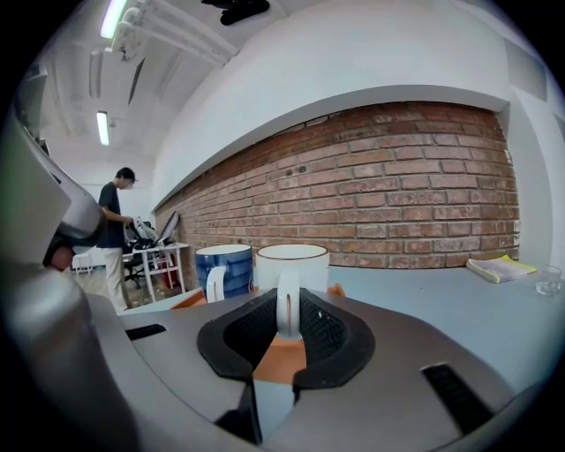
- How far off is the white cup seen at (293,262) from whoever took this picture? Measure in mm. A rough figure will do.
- Roughly 99 millimeters.
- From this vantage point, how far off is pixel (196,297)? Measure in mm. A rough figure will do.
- Roughly 176 millimeters.
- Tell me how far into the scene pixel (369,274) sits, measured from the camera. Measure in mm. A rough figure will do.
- Roughly 410 millimeters.
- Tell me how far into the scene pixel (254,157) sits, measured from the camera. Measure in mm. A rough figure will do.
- Roughly 742 millimeters.
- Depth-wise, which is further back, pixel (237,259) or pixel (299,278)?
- Pixel (237,259).
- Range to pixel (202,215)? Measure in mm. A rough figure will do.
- Roughly 1088 millimeters.
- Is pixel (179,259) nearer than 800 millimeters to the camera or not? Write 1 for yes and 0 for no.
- 0
